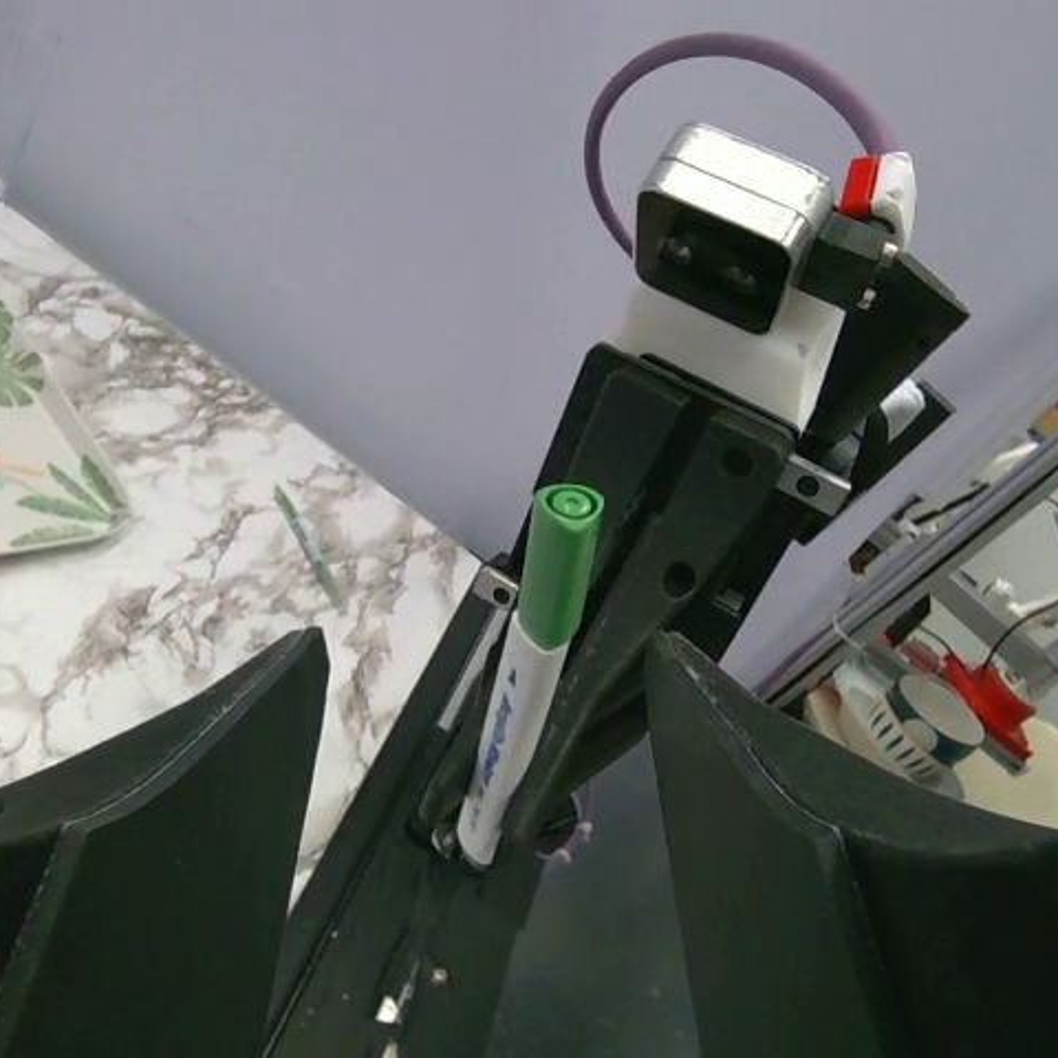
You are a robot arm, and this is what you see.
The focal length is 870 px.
**Would the green cap at (567,512) make it through a 2.6 centimetres-wide passage?**
yes

**depth of the green cap at (567,512)
Report lengths in cm. No need to be exact. Don't use digits.**
fifteen centimetres

